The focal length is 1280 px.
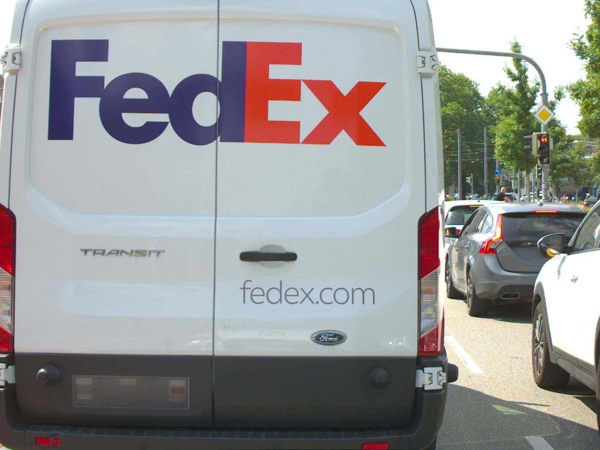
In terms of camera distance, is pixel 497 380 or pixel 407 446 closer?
pixel 407 446

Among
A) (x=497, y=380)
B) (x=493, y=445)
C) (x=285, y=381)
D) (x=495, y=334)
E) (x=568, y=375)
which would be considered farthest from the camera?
(x=495, y=334)

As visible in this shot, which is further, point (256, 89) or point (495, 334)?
point (495, 334)

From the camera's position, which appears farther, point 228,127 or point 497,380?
point 497,380

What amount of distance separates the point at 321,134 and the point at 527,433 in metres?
3.73

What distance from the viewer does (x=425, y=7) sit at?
5434mm

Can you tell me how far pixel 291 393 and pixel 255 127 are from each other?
1102 mm

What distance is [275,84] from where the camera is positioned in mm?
5346

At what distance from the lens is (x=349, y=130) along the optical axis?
5.38 metres

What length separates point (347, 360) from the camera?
5.26m

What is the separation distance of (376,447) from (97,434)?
1.14m

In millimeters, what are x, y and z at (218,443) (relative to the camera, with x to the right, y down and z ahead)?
(-334, 889, 5269)

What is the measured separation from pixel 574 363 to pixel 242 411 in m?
4.77

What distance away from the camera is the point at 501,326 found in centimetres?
1522

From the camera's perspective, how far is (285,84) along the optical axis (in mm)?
5343

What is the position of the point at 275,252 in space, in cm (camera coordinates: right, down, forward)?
(-10, 11, 531)

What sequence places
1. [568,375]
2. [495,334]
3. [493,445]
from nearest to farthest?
[493,445]
[568,375]
[495,334]

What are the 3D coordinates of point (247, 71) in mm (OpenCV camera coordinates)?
(-218, -638, 5357)

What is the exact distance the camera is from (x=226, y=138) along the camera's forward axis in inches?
210

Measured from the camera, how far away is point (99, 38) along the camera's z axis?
5429mm

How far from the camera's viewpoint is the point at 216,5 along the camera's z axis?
17.7ft

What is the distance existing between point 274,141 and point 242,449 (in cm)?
126

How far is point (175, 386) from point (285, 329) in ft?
1.66
